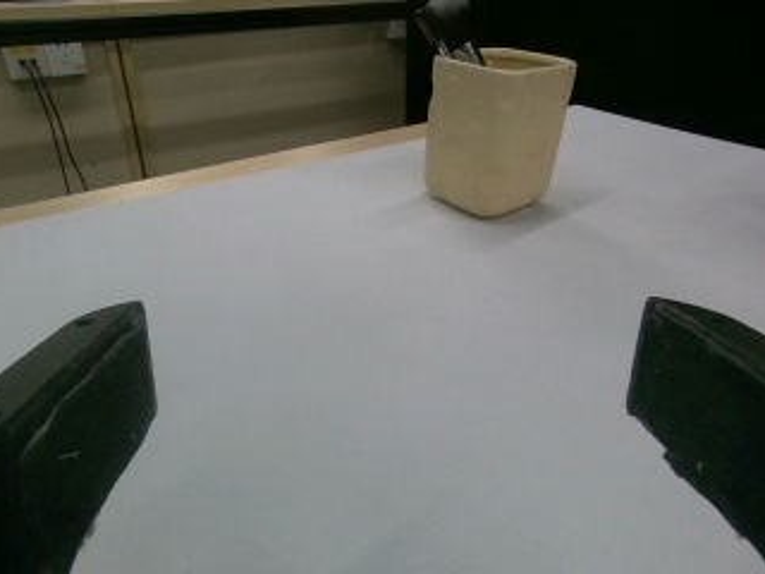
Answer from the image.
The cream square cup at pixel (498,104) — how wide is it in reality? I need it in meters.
0.094 meters
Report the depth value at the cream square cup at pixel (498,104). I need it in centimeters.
34.6 centimeters
